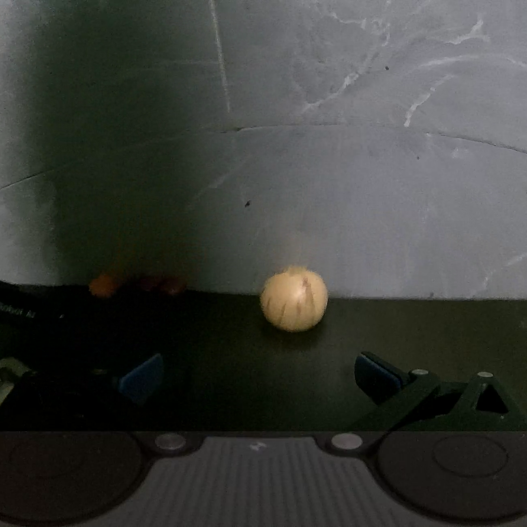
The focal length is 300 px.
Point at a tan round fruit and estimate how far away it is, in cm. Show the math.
Location: (295, 295)
Edges: (282, 329), (306, 268)
Span in the image = sqrt((306 - 282)^2 + (329 - 268)^2) = 66 px
True span: about 4.4 cm
Depth = focal length * true span / span in the image = 300 * 4.4 / 66 = 20.0 cm
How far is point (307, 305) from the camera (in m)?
0.20
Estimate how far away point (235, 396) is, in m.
0.18
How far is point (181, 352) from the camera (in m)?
0.22
